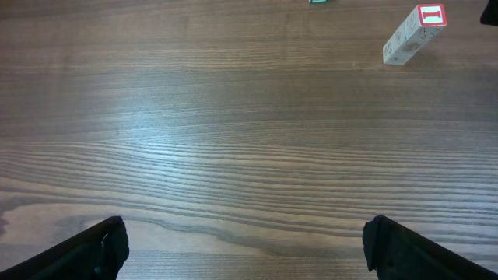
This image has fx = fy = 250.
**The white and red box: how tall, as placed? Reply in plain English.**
In this pose, the height of the white and red box is 9.2 centimeters.

